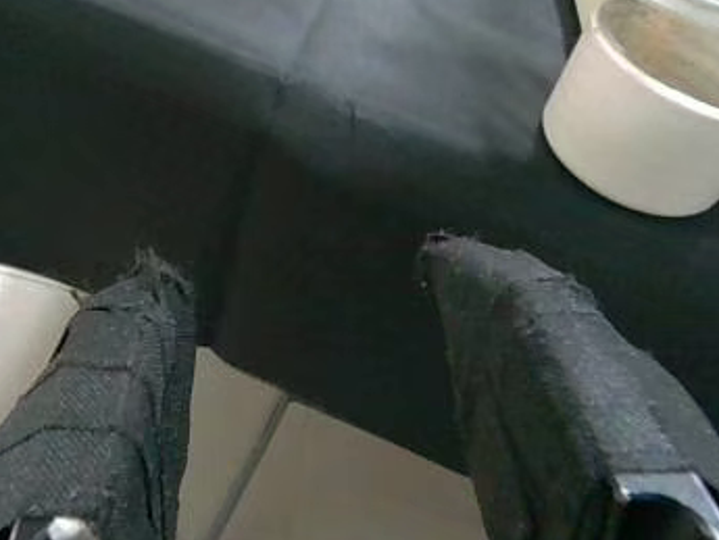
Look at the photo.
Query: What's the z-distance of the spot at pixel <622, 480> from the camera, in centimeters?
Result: I'd estimate 6.5 cm.
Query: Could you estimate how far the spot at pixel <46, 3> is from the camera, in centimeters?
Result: Close to 24.7 cm.
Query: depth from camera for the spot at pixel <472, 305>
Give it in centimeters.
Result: I'd estimate 9.1 cm.
